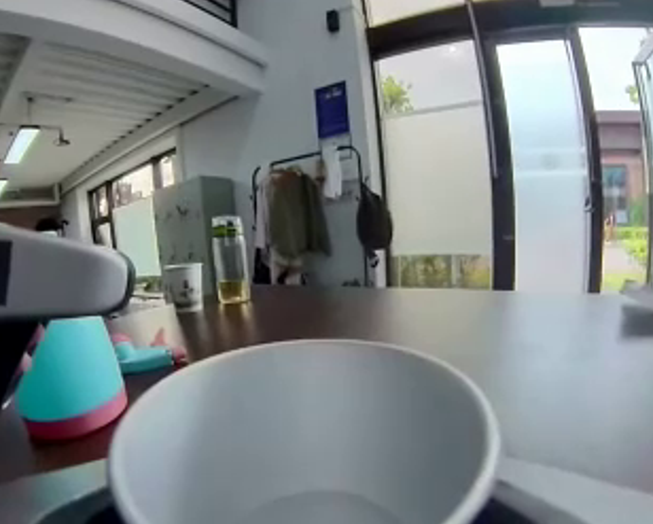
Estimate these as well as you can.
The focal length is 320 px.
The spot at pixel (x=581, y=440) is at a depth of 13.9 centimeters.
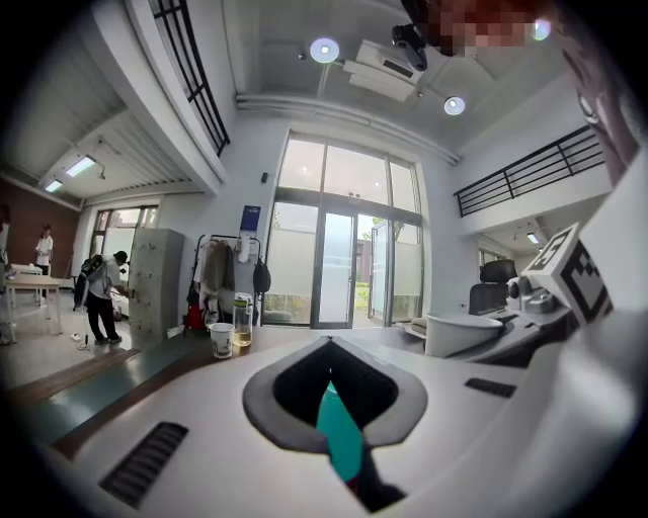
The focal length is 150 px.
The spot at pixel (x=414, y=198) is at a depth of 351.3 centimeters.
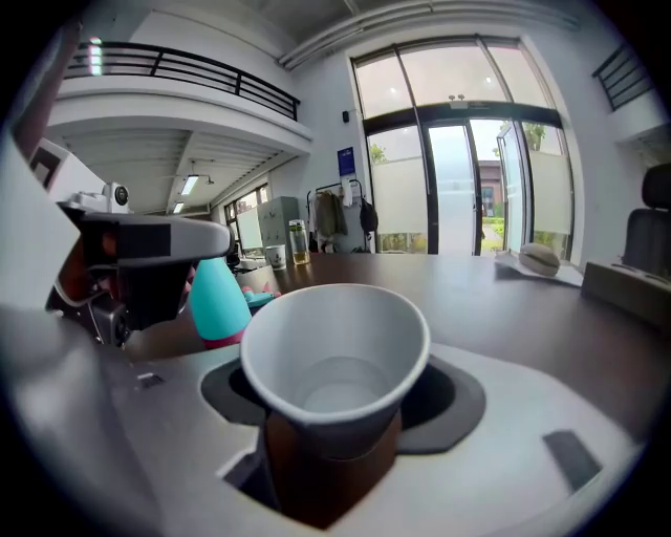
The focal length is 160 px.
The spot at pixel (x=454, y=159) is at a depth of 180.5 centimeters.
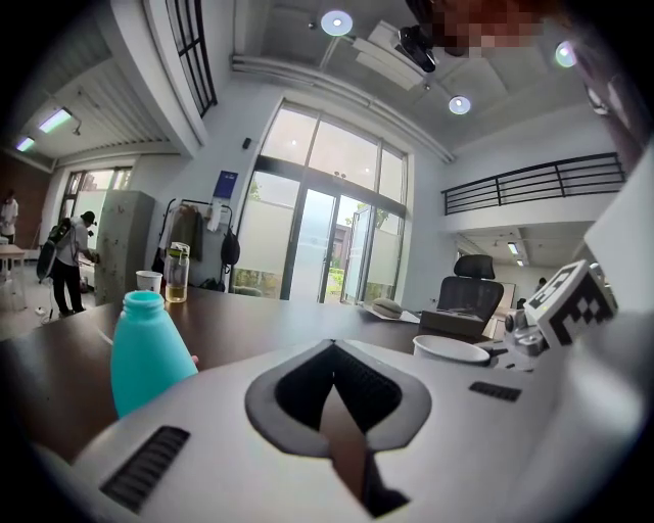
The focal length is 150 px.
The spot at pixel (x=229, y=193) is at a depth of 204.5 centimeters.
